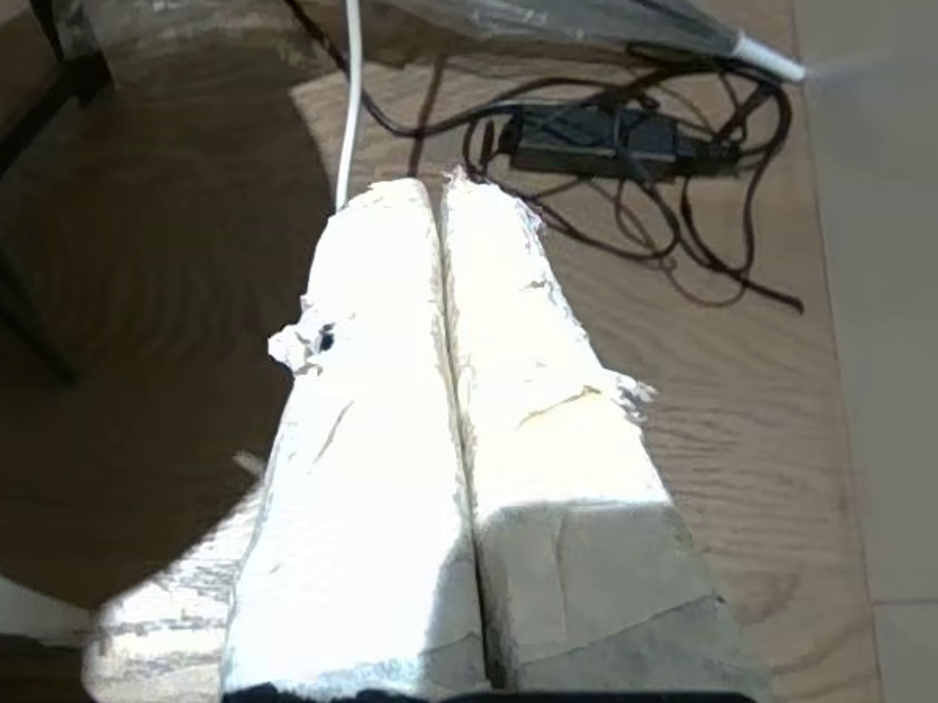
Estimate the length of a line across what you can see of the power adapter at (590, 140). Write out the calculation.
Real span ≈ 13.3 cm
Endpoints: (504, 133), (738, 152)
Span in the image = sqrt((738 - 504)^2 + (152 - 133)^2) = 235 px
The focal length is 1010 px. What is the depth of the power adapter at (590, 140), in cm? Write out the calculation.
Distance = focal length * real span / span in the image = 1010 * 13.3 / 235 = 57.2 cm
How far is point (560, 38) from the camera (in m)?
0.58
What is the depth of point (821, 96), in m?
0.55
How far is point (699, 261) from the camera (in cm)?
54.9
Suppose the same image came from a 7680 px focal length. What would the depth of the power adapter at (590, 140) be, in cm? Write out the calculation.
Distance = focal length * real span / span in the image = 7680 * 13.3 / 235 = 434.7 cm
